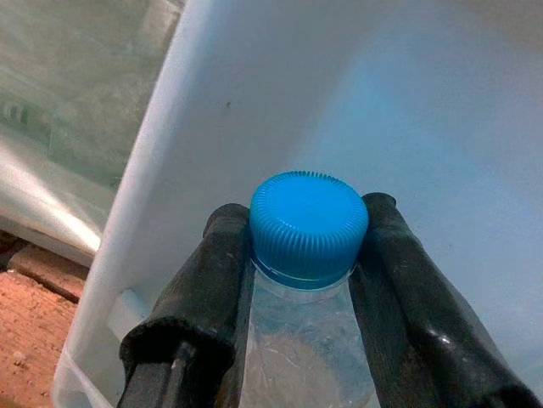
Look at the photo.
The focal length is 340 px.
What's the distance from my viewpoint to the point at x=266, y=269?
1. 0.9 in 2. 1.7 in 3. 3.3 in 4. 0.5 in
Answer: 3
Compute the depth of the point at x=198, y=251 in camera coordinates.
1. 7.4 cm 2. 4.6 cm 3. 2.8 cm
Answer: 1
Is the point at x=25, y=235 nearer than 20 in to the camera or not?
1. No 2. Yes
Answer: 2
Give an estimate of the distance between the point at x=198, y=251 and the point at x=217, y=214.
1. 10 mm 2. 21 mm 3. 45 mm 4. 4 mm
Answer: 2
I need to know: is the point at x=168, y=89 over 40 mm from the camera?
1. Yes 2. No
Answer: 1
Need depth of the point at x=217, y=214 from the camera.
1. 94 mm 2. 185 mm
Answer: 1
